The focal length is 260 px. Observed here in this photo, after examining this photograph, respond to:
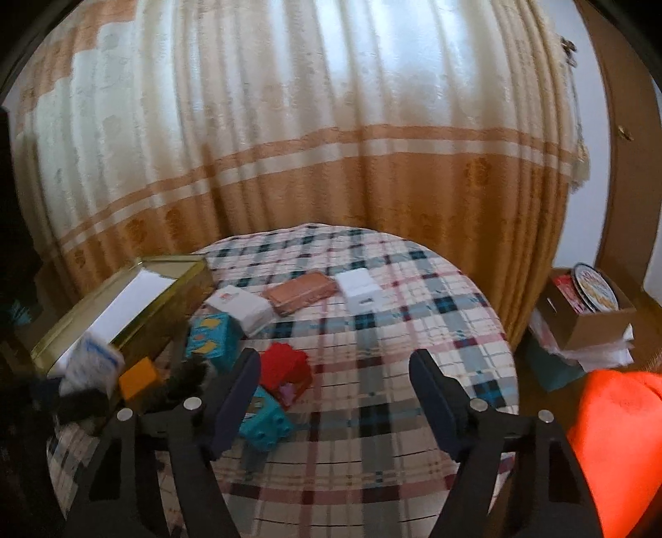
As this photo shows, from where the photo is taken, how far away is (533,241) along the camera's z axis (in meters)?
0.501

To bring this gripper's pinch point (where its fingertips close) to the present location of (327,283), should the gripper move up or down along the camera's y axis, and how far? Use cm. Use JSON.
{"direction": "up", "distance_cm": 3.8}

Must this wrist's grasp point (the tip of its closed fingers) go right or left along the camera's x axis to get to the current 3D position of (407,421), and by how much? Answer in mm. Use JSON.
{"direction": "right", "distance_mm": 46}

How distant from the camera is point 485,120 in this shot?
43.2cm

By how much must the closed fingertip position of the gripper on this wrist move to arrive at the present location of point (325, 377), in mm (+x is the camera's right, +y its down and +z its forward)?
(-8, 36, 62)

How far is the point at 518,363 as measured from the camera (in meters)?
0.714

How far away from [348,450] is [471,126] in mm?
681

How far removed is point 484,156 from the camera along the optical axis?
0.493 metres

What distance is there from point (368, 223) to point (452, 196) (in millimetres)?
216

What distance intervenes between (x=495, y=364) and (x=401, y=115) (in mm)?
537

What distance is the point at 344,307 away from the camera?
0.877 feet

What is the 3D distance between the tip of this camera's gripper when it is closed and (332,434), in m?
0.063

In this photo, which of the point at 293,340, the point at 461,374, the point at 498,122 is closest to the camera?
the point at 461,374

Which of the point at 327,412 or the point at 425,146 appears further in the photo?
the point at 425,146

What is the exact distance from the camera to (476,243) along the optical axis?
2.038 feet

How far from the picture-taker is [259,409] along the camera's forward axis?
0.140 meters

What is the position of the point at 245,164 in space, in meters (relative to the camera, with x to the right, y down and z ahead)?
(-0.188, -0.257, 0.473)

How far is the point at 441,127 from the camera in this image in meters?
0.443

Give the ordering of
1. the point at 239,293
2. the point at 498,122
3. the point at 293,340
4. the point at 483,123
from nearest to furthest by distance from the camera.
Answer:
the point at 293,340, the point at 239,293, the point at 498,122, the point at 483,123

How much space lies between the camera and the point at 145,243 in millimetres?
607

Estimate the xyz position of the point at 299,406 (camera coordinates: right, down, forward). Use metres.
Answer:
(-0.025, 0.089, 0.171)

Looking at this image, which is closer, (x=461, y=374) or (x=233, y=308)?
(x=461, y=374)

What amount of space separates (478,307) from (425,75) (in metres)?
0.514

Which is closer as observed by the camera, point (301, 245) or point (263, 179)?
point (301, 245)

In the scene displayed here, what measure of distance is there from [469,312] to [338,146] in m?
0.370

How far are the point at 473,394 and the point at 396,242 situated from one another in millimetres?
259

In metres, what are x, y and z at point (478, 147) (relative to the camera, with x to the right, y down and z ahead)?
(0.361, -0.344, 0.494)
